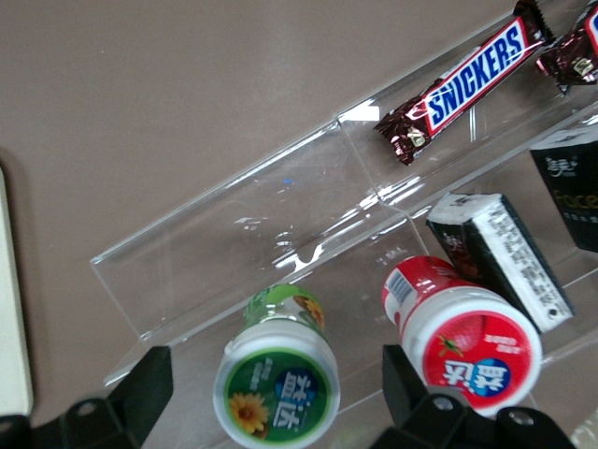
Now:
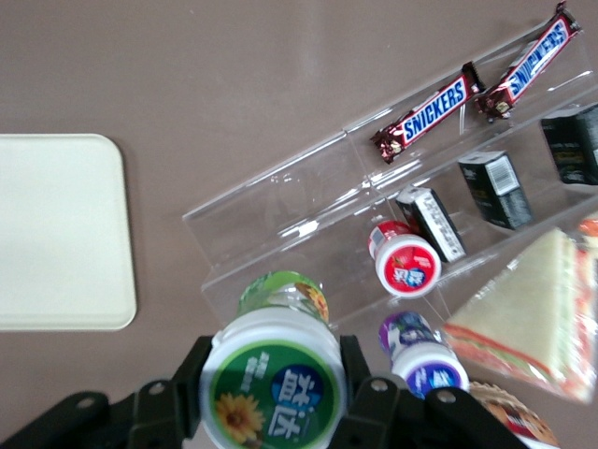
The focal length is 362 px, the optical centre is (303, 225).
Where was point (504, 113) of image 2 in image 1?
[586, 76]
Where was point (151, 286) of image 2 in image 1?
[54, 367]
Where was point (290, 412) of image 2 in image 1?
moved
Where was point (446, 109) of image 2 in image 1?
[494, 73]
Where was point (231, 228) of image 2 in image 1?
[170, 275]
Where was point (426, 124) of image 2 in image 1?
[464, 99]
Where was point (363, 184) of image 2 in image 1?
[367, 199]
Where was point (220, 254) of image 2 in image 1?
[155, 315]
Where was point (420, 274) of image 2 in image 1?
[501, 371]
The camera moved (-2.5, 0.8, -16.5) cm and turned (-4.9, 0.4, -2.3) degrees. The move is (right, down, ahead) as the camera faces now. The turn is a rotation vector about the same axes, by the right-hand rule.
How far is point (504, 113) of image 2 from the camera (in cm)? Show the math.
In image 1: (586, 76)
Lens distortion: small
With the camera's turn undone = (586, 76) rotated by (4.9, -0.4, 2.3) degrees = (599, 51)
Shift in x = 599 - 504 = 95 px
Pixels from centre = 599 - 303 = 296 px
Depth = (focal length * move right - pixels from centre * move ahead) / shift = (362 * (-2.5) - 296 * (-16.5)) / 95 = (-905 - (-4884)) / 95 = 3979 / 95 = 41.9 cm
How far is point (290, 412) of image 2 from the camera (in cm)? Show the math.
In image 1: it moved, so can't triangulate
Depth by eye: about 12.4 cm
